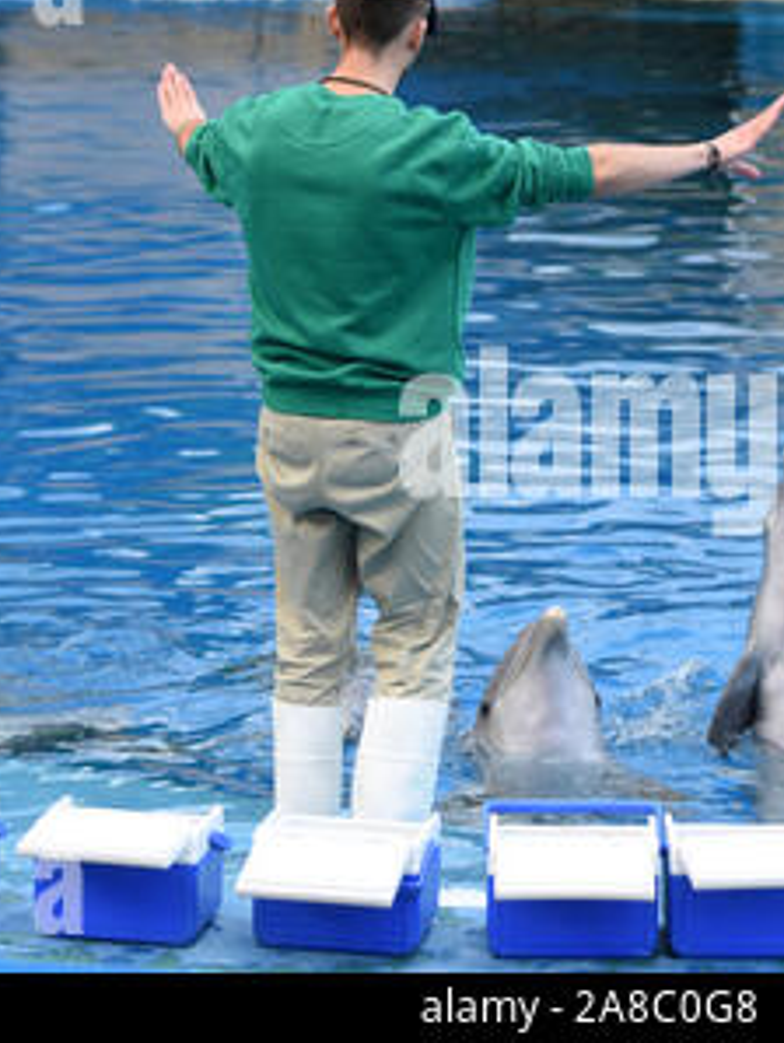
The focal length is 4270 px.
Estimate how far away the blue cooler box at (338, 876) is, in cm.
664.4
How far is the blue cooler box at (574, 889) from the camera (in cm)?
658.8
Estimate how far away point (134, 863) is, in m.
6.708
